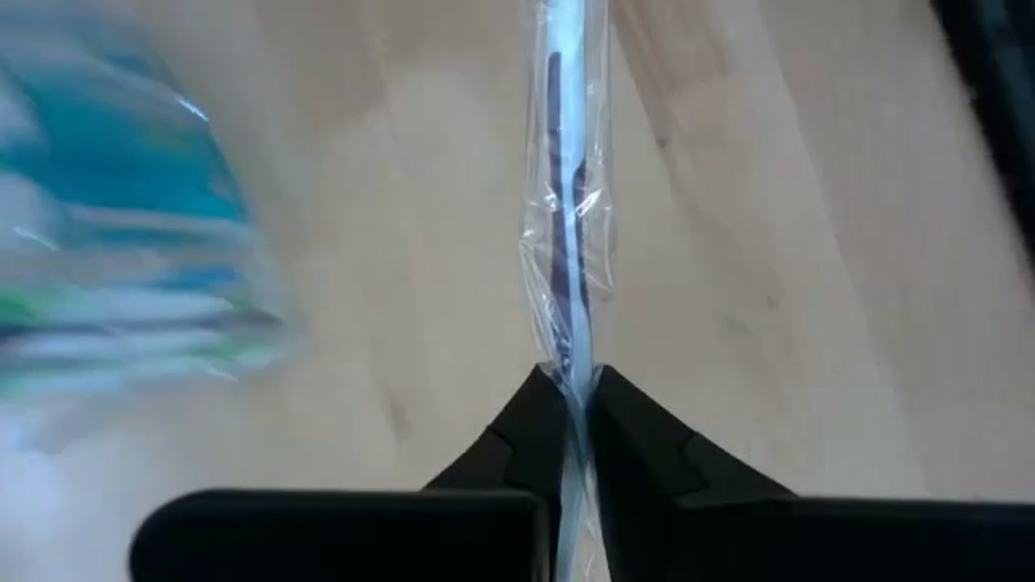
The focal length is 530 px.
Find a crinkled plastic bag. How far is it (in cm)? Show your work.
Pixel: (579, 78)
Edges: (528, 290), (610, 290)
Apparent size = 610 - 528 = 82 px
Actual size ≈ 3.2 cm
Distance = focal length × actual size / apparent size = 530 × 3.2 / 82 = 20.7 cm
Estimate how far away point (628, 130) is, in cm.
19.4
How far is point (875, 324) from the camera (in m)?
0.181
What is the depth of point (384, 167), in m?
0.215
